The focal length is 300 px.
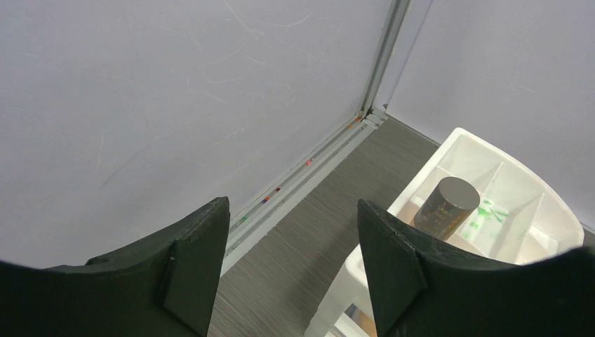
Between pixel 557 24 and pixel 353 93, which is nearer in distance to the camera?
pixel 557 24

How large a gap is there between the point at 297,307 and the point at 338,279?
23.9 centimetres

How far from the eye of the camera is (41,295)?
1.73 inches

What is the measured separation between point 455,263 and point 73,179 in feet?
1.08

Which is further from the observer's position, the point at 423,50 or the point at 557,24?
the point at 423,50

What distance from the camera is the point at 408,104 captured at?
739 mm

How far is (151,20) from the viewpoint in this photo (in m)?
0.26

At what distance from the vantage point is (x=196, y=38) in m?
0.30

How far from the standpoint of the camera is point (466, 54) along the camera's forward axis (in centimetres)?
59.3

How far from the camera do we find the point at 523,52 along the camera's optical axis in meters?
0.53

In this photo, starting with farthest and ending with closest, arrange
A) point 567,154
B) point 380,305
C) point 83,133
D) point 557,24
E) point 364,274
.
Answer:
point 567,154 → point 557,24 → point 83,133 → point 364,274 → point 380,305

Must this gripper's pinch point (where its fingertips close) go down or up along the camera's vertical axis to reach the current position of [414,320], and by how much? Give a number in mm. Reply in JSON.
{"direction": "down", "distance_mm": 22}

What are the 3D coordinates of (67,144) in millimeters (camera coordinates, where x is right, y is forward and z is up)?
(-201, 263, 23)

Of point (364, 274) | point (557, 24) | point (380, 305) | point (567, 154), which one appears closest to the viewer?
point (380, 305)

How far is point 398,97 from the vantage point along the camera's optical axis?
0.75 meters

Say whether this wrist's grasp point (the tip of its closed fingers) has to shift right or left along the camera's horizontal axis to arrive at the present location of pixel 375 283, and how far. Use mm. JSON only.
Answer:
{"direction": "right", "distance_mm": 32}

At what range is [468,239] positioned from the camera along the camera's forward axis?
0.32 meters

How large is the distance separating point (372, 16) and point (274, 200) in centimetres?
40.3

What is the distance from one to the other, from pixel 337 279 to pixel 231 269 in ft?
0.91

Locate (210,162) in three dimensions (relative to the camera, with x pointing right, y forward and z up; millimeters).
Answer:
(-125, 435, 11)

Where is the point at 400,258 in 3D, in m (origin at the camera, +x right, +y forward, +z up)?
(0.030, 0.088, -0.026)

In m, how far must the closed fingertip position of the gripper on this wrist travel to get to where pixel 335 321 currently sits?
0.21

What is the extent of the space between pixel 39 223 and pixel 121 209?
8.0cm

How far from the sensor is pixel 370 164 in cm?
65.6

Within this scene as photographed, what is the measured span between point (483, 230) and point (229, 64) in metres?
0.34

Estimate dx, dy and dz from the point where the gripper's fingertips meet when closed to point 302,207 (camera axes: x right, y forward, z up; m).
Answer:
(0.012, 0.421, -0.052)
